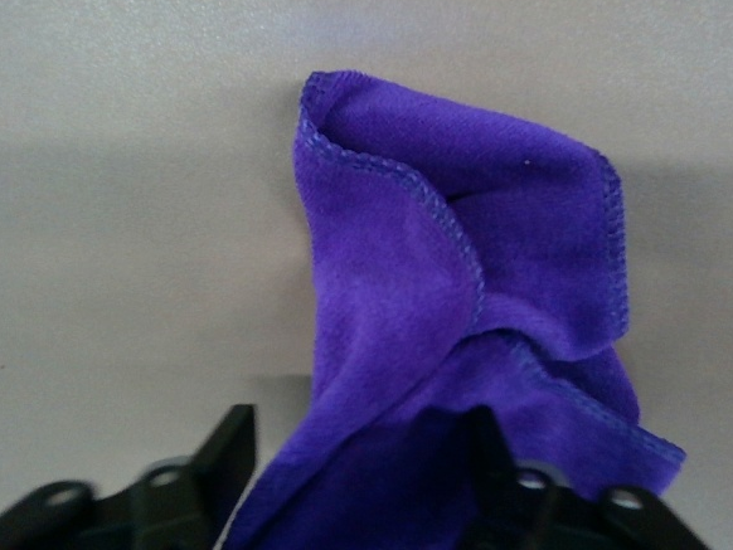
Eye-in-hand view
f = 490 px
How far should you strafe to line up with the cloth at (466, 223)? 3.0 cm right or so.
